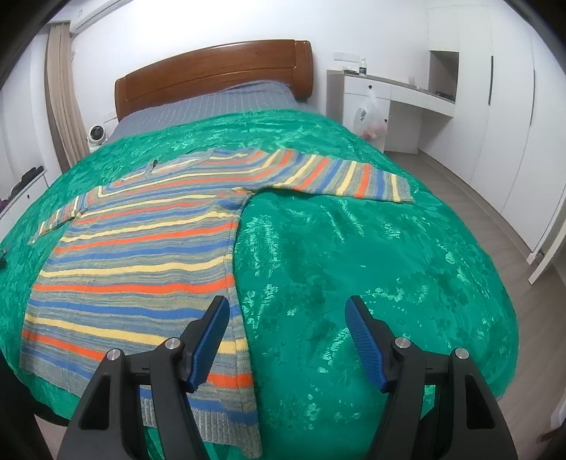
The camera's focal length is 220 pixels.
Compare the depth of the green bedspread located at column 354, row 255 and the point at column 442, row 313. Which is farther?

green bedspread located at column 354, row 255

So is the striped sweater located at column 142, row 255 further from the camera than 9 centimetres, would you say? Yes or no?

yes

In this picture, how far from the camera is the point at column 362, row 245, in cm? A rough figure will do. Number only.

22

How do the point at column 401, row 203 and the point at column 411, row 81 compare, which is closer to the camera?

point at column 401, row 203

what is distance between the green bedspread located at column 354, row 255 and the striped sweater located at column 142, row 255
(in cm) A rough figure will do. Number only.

23

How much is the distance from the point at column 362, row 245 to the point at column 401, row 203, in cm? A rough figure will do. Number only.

11

